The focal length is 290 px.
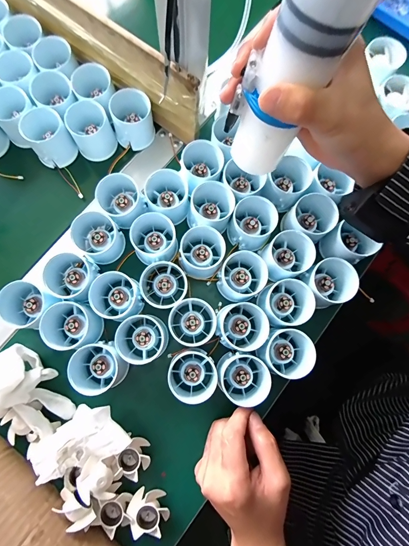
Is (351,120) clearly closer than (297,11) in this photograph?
No

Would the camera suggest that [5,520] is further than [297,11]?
Yes

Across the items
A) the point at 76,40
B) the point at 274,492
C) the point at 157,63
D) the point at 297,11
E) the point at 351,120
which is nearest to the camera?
the point at 297,11

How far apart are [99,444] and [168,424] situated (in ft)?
0.270

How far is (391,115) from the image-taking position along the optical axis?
38.8 cm

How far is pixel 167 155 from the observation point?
422mm

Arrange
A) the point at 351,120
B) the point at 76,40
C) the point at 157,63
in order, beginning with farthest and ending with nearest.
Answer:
the point at 76,40
the point at 157,63
the point at 351,120

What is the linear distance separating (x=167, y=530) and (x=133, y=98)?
0.510 m

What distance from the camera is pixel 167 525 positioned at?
0.312 metres

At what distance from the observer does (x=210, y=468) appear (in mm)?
282

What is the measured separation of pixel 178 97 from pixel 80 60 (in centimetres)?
18.7

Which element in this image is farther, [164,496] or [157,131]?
[157,131]

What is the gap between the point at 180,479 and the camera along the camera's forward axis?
1.090 feet

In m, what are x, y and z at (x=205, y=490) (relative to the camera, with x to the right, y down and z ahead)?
(0.000, 0.206, 0.275)

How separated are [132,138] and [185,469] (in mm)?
420

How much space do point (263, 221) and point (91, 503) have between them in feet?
1.218

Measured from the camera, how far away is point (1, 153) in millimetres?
403

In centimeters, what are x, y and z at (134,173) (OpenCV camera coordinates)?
(-10.2, -14.5, 42.1)

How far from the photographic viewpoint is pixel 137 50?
0.321 m

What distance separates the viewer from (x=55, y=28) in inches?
15.13

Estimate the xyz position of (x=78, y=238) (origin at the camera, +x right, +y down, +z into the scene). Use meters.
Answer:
(-0.158, -0.043, 0.356)

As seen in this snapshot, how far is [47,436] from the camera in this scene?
1.012 ft

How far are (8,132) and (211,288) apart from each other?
342 millimetres
